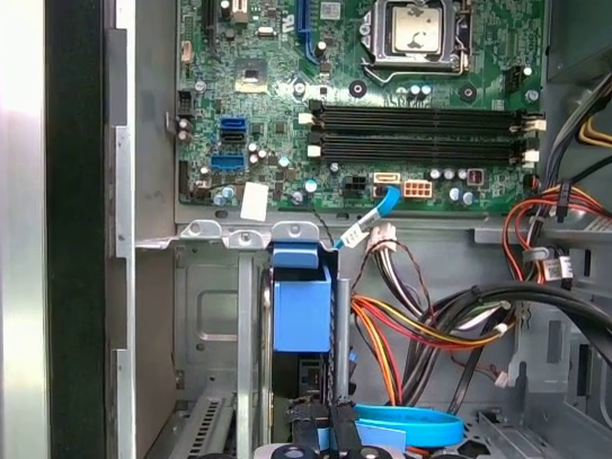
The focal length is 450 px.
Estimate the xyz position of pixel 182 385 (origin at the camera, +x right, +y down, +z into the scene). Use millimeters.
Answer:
(-90, 113, 314)

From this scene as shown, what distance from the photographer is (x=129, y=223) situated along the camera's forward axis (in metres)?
0.152

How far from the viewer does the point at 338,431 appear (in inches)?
5.10

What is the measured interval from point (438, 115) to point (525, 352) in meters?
0.162

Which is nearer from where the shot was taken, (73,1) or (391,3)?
(73,1)

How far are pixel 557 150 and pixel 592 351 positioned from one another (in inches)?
5.58

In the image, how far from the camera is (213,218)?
0.310 meters

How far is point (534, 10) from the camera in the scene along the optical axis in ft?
1.030

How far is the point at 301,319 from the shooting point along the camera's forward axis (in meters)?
0.165

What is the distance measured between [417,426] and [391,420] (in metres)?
0.054

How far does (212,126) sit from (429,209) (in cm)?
15.9

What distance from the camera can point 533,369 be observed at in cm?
27.1

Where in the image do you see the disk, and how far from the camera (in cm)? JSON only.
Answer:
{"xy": [303, 306], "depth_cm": 16.5}

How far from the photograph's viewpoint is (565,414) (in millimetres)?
275

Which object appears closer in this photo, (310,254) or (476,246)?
(310,254)

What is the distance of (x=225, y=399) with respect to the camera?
11.98 inches

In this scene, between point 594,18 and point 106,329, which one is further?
point 594,18

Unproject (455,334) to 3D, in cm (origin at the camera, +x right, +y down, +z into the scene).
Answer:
(10.8, 7.6, 32.0)
